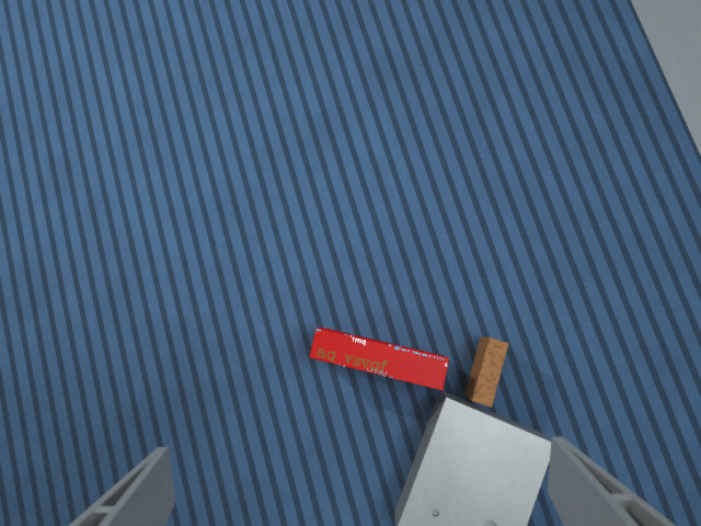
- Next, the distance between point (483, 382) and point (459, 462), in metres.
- ~0.064 metres
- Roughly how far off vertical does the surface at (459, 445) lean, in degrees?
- ~90°
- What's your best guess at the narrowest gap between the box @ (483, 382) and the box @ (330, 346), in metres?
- ~0.026 metres
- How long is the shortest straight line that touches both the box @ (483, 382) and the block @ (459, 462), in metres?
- ~0.004 metres
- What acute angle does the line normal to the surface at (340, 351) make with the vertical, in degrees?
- ~0°
